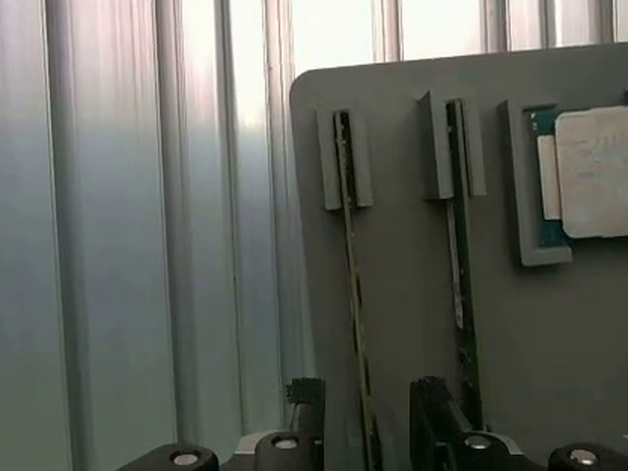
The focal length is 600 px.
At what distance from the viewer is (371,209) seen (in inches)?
8.17

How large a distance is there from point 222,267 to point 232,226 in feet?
0.050

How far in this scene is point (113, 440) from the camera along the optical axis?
223 mm

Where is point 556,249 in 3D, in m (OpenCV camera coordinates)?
(0.082, 0.005, 0.197)

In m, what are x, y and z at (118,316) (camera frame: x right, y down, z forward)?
(-0.071, 0.030, 0.220)

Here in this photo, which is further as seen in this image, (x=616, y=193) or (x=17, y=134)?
(x=17, y=134)

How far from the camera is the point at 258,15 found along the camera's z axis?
0.703 feet

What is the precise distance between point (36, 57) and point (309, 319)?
13.7cm

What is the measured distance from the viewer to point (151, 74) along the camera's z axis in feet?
0.707

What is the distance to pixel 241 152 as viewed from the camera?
0.711 ft

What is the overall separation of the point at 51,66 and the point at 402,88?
0.128m

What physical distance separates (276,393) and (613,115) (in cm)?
15.3

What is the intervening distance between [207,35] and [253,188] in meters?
0.059

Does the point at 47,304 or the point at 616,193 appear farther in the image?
the point at 47,304

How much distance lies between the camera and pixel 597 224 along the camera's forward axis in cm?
19.5

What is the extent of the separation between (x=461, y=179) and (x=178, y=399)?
5.09 inches

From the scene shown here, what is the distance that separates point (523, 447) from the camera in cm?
21.2

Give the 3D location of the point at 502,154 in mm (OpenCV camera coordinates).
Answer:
(66, -28, 204)

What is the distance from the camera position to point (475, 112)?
0.183m

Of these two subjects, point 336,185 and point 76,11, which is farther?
point 76,11

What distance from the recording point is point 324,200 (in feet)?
0.682
